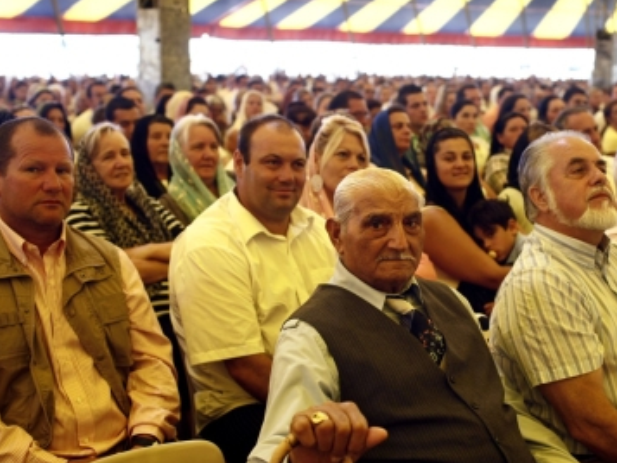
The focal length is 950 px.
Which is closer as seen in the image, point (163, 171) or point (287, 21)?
point (163, 171)

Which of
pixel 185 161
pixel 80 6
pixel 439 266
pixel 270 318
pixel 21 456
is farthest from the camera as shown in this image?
pixel 80 6

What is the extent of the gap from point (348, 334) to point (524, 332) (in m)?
0.49

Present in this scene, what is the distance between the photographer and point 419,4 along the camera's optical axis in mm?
21114

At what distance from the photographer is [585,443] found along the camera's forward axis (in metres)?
2.07

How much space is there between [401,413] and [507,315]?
0.47 m

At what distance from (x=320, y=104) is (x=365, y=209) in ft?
18.8

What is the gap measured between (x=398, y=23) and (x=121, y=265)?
19784mm

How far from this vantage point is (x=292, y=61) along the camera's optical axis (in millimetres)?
20640

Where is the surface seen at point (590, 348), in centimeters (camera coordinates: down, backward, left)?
(26, -206, -63)

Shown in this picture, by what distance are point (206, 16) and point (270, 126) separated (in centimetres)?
1676

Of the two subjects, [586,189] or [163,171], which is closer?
[586,189]

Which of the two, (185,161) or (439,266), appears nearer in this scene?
(439,266)

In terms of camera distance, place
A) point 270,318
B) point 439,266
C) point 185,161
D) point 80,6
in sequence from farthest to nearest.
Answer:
point 80,6, point 185,161, point 439,266, point 270,318

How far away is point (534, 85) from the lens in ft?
50.6

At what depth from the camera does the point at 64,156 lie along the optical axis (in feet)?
7.42

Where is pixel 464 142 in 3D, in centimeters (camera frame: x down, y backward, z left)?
(-34, -362, -60)

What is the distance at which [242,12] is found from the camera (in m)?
19.2

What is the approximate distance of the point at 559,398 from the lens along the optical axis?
2.06 m

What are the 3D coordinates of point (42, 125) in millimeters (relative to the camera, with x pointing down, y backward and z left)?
(-246, -2267, 616)

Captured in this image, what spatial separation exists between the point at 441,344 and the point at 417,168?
3.37m

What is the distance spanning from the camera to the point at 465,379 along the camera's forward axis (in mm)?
1903

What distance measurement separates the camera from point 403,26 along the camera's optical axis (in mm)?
21612
